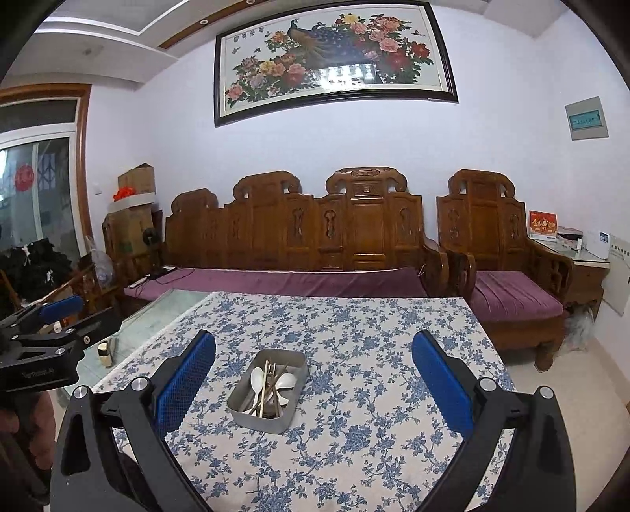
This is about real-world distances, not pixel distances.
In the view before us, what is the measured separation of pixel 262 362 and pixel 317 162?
4.404 feet

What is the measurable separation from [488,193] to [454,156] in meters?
0.33

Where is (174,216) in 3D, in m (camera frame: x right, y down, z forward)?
(-1.242, -0.438, 1.878)

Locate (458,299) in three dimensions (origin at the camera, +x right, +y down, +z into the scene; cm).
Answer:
(54.9, 12.8, 79.9)

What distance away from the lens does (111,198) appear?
5.690ft

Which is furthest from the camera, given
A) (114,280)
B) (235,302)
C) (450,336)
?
(114,280)

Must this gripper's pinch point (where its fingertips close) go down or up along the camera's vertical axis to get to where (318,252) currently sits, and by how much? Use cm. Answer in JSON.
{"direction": "up", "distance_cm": 12.3}

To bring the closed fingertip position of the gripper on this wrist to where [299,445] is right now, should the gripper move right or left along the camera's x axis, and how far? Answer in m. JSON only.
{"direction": "left", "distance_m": 0.028}

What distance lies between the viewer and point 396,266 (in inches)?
56.74

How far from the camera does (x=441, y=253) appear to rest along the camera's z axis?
0.90 m

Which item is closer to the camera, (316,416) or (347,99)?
(316,416)

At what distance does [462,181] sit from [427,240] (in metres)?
0.50

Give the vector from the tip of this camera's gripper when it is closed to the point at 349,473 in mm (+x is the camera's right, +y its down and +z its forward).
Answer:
(57, 304, 157)

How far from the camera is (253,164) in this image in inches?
64.16

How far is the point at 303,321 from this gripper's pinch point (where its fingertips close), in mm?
669

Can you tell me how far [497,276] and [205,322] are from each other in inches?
60.10

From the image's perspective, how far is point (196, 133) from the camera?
5.430ft

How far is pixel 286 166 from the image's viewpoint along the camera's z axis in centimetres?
157.3

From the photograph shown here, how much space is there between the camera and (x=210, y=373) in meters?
0.55

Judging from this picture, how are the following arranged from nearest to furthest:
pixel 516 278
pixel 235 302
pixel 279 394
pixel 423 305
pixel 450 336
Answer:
pixel 279 394 → pixel 450 336 → pixel 423 305 → pixel 235 302 → pixel 516 278

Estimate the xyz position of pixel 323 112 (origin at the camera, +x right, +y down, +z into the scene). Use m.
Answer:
(0.063, -1.029, 1.396)

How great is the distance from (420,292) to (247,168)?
1.44 metres

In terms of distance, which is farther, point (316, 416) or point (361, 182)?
point (361, 182)

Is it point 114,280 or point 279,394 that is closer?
point 279,394

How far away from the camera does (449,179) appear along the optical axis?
1319mm

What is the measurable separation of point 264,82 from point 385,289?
1664 mm

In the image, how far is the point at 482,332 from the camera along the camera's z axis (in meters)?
0.59
